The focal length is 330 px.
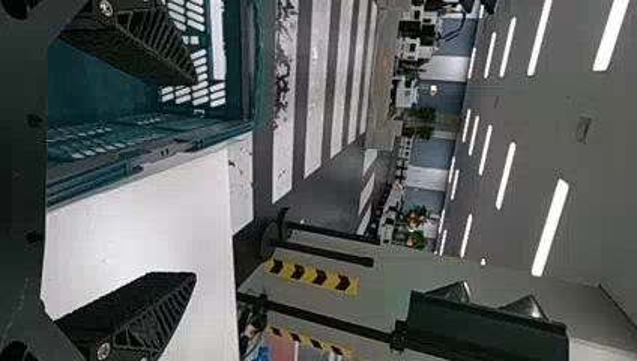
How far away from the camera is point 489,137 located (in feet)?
25.638

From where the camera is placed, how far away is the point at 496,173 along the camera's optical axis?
6588 millimetres

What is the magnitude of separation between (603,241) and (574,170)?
964 millimetres

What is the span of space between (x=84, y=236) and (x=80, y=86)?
0.556ft

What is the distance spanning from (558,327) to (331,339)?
168.3 cm

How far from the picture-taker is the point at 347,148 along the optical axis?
5.187 m

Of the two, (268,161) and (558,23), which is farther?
(558,23)

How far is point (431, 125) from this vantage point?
13.485 metres

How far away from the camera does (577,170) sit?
3.335m

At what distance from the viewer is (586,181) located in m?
3.130

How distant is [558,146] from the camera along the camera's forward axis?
3885 mm

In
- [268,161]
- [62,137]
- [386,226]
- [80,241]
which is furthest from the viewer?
[386,226]

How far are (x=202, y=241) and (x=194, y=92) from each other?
0.289 metres

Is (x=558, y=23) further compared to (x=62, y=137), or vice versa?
(x=558, y=23)

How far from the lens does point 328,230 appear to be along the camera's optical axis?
2.927m

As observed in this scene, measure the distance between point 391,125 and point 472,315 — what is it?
6.650 meters

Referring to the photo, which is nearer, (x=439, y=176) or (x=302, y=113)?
(x=302, y=113)

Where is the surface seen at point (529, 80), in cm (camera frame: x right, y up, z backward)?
(354.4, 165.7, -543.0)

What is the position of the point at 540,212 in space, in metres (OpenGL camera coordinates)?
(2.807, -0.430, -4.100)

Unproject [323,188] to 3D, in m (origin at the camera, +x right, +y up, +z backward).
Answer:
(0.065, -0.125, -4.191)

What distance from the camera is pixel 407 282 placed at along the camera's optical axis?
261.3 cm

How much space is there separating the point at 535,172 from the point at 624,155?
1.912m

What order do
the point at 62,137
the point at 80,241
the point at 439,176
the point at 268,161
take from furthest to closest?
the point at 439,176, the point at 268,161, the point at 80,241, the point at 62,137
